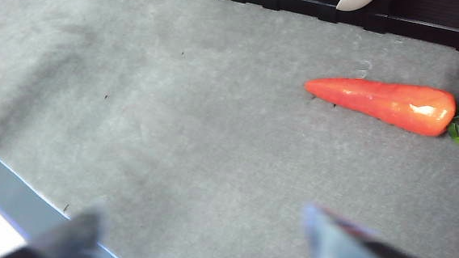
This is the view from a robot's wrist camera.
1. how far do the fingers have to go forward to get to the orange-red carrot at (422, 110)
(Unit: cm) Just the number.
18.7
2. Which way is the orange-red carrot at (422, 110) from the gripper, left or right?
right
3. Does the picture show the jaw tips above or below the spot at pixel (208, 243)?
above
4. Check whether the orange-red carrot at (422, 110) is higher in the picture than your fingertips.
yes
